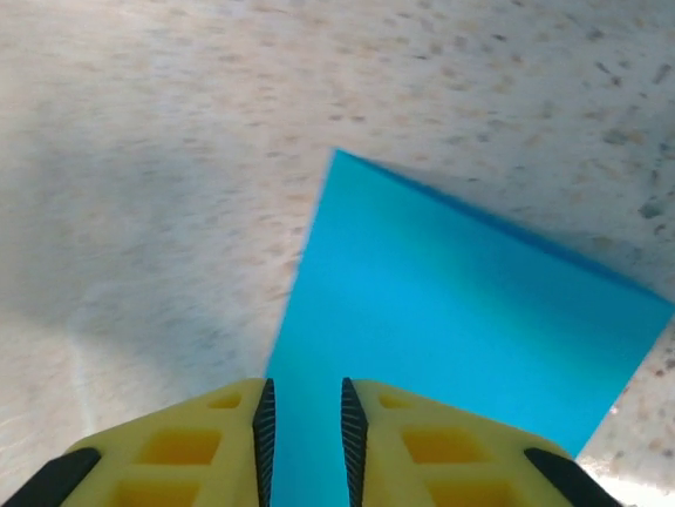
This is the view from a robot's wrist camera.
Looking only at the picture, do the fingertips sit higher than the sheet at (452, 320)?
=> No.
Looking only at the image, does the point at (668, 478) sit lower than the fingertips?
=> Yes.
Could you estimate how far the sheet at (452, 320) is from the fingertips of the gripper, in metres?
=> 0.054 metres.
